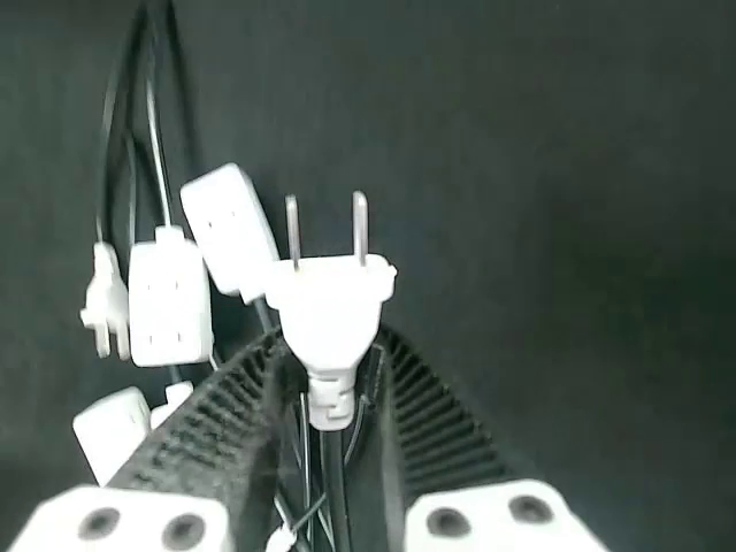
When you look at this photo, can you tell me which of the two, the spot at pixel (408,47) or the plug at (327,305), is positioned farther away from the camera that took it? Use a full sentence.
Between the plug at (327,305) and the spot at pixel (408,47), the one that lies farther from the camera is the spot at pixel (408,47).
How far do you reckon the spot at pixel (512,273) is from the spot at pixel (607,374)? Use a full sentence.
The actual distance between the spot at pixel (512,273) and the spot at pixel (607,374) is close to 58 millimeters.
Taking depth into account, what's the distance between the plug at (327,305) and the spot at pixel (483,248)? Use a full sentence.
Between the plug at (327,305) and the spot at pixel (483,248), the distance is 138 millimeters.
